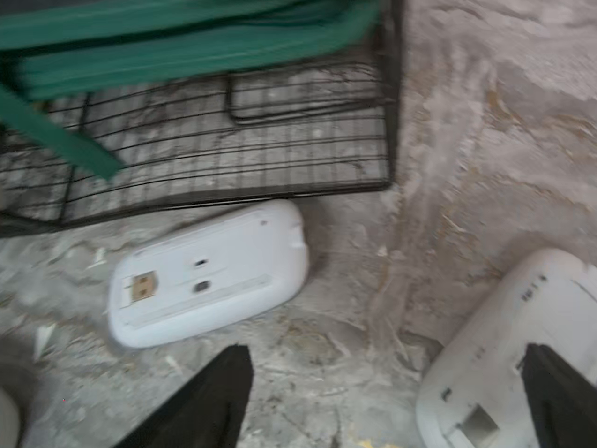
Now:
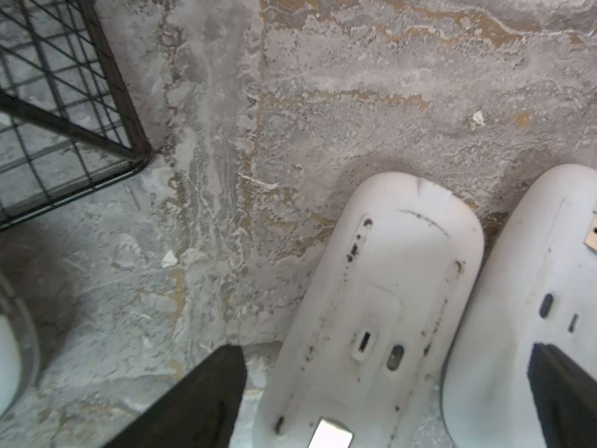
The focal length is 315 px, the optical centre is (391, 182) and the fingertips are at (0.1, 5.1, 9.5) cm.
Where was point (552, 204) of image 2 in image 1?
out of view
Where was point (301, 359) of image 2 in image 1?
[472, 354]
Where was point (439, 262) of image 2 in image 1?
[593, 329]
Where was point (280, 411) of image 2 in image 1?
[449, 385]
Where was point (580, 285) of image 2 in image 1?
out of view
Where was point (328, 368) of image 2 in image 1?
[491, 369]
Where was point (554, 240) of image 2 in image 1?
out of view
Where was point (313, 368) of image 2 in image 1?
[481, 364]
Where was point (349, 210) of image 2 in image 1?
[525, 265]
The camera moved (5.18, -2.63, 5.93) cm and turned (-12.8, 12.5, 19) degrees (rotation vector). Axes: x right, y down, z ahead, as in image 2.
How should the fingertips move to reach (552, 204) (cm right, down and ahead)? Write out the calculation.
Match in image 1: out of view, so can't triangulate
Depth by eye ≈ 12.2 cm
Right of the camera = (x − centre x) × depth ÷ focal length = (552 − 391) × 12.2 ÷ 315 = 6.2 cm
Down from the camera = (y − centre y) × depth ÷ focal length = (204 − 182) × 12.2 ÷ 315 = 0.9 cm
From the fingertips = (right, down, depth) − fingertips = (6.2, 0.9, 12.2) − (0.1, 5.1, 9.5) = (6.1, -4.2, 2.7) cm
Between the fingers? no
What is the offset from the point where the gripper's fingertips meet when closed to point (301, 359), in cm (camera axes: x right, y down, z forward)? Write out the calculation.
Match in image 1: (472, 354)
Lens distortion: small
With the camera's turn undone = (472, 354) rotated by (12.8, -12.5, -19) degrees = (433, 247)
Shift in x = 433 − 301 = 132 px
Pixels from centre = 433 − 391 = 42 px
Depth = (focal length × move right − pixels from centre × move ahead) ÷ shift = (315 × 5.18 − 42 × 5.93) ÷ 132 = (1631.7 − 249.06) ÷ 132 = 1382.64 ÷ 132 = 10.5 cm
Right of the camera ≈ -3.0 cm
Down from the camera ≈ 5.5 cm
From the fingertips = (right, down, depth) − fingertips = (-3.0, 5.5, 10.5) − (0.1, 5.1, 9.5) = (-3.1, 0.4, 1.0) cm
Between the fingers? maybe
